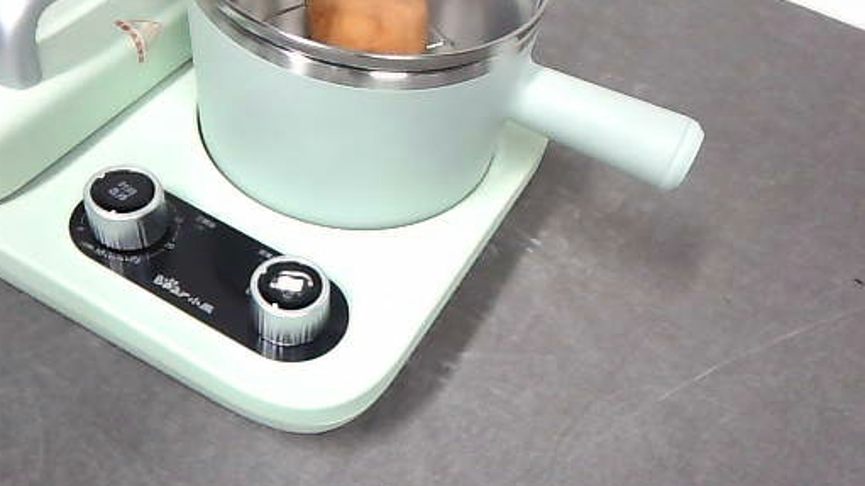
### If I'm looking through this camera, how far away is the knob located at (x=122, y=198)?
Roughly 32.7 cm.

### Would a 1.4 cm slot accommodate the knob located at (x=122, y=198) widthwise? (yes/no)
No.

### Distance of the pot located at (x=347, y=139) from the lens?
Roughly 31.5 cm.

